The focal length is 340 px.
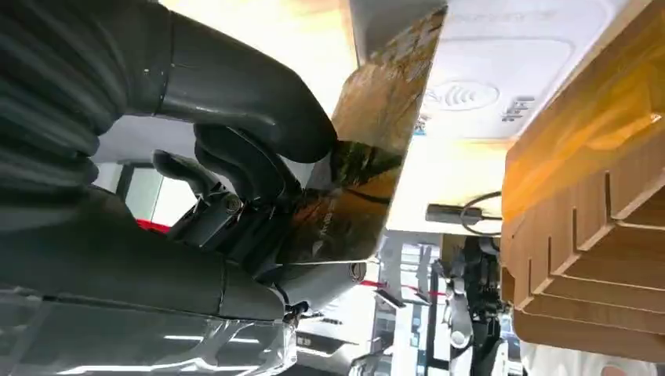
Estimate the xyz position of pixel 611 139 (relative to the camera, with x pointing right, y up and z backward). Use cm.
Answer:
(12.2, 2.3, -14.7)

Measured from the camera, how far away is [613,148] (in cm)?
14.6

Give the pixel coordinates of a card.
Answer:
[368, 148]

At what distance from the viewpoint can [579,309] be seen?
21.4 centimetres

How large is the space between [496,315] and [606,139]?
6.569ft

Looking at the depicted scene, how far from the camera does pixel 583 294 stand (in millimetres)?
193

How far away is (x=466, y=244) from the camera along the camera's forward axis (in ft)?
6.200

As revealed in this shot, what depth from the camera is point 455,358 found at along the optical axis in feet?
5.610

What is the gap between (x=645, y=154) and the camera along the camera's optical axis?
0.128 metres

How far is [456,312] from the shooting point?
5.857 ft

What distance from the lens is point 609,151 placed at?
14.8 centimetres

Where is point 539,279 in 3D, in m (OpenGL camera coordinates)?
(0.119, -0.051, -0.194)
